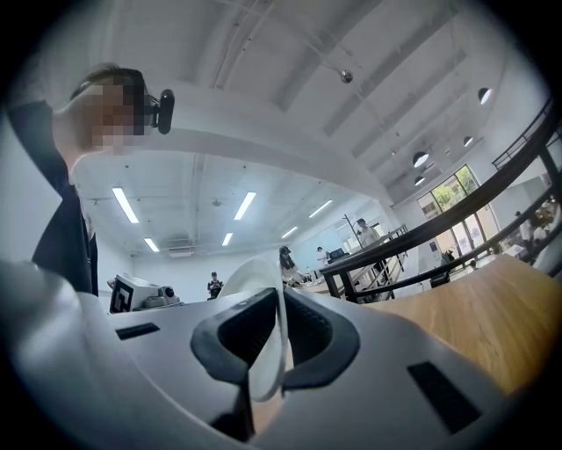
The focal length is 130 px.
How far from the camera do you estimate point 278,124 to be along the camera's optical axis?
1.674 metres

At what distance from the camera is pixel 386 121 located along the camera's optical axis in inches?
107.22

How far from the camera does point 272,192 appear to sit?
434.3 cm

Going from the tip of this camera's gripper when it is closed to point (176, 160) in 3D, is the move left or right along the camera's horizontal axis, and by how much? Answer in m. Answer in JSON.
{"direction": "left", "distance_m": 2.048}

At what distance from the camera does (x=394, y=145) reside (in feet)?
11.188

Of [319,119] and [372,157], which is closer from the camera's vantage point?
[319,119]

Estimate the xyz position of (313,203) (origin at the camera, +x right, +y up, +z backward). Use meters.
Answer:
(1.476, 0.917, -5.720)

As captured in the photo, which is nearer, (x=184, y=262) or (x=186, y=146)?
(x=186, y=146)

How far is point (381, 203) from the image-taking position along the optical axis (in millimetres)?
4411

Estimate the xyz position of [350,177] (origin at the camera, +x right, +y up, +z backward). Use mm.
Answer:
(1478, 978, -2486)

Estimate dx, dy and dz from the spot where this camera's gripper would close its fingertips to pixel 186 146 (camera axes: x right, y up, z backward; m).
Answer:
(-0.767, 0.704, -0.780)

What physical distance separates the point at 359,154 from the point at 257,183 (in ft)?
11.024

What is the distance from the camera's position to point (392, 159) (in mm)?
4040

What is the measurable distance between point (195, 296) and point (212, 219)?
131.74 inches

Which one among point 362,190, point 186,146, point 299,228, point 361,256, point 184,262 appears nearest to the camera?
point 361,256

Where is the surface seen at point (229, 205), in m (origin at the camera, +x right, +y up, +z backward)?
(-1.551, 0.594, -3.984)

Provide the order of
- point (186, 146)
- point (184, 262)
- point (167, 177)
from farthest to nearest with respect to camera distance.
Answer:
1. point (184, 262)
2. point (167, 177)
3. point (186, 146)

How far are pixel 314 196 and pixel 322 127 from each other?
2877mm

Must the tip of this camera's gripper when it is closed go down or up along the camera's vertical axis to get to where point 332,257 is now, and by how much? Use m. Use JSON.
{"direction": "down", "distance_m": 0.722}

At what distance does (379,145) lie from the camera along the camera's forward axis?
11.140ft

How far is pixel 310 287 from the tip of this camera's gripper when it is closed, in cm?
187.4

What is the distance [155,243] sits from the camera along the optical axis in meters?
4.162

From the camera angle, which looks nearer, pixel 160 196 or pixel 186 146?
pixel 186 146

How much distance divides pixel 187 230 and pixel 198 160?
9.694 ft

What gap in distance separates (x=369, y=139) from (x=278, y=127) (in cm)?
352.8

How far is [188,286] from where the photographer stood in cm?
460.0

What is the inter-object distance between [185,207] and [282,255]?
3089 millimetres
